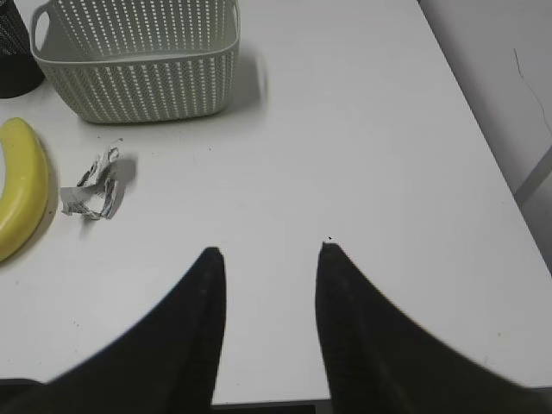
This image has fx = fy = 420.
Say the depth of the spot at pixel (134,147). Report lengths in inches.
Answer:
17.9 in
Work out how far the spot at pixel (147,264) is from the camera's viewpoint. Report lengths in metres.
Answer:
0.370 m
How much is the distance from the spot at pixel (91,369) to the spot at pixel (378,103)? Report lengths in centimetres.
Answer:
47.8 cm
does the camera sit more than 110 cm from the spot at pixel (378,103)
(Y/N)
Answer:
N
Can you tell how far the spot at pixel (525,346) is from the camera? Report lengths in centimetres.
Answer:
33.4 cm
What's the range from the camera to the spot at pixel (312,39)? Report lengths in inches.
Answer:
22.8 in
